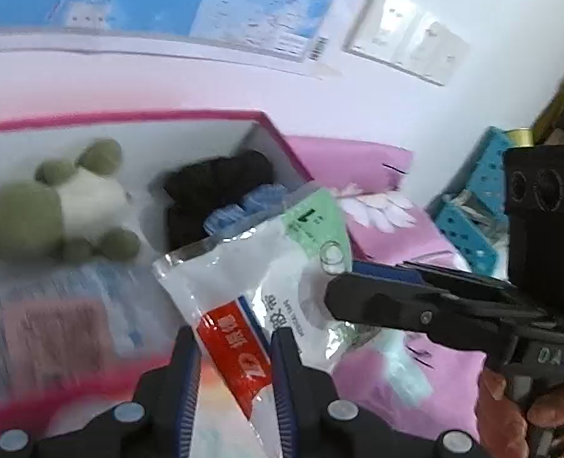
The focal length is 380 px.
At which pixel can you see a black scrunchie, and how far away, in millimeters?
(213, 182), 324 millimeters

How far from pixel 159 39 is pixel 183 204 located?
14.0 centimetres

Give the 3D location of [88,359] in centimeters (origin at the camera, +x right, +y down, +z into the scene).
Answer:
(-11.4, 7.8, 19.7)

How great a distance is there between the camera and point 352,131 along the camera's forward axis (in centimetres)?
51.1

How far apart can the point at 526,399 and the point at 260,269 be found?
15.4 centimetres

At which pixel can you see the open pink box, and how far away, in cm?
(89,119), 23.3 cm

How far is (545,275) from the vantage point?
166 mm

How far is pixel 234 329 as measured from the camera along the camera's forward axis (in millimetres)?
122

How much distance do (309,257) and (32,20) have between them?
241 millimetres

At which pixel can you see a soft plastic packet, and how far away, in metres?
(282,276), 0.138 metres

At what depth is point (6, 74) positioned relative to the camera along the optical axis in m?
0.211

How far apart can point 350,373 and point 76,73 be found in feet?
1.109

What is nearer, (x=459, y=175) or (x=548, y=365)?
(x=548, y=365)

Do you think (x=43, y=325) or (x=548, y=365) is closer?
(x=548, y=365)

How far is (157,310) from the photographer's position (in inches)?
10.38

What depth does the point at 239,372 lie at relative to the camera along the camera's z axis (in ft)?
0.394

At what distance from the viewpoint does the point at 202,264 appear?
0.435ft

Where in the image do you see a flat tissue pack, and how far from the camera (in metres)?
[51,325], 0.192 metres

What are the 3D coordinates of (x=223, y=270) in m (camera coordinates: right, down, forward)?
(-0.020, 0.014, 0.131)

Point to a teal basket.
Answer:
[464,224]

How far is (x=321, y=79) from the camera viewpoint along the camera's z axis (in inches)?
15.94

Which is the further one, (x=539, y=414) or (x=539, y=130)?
(x=539, y=130)
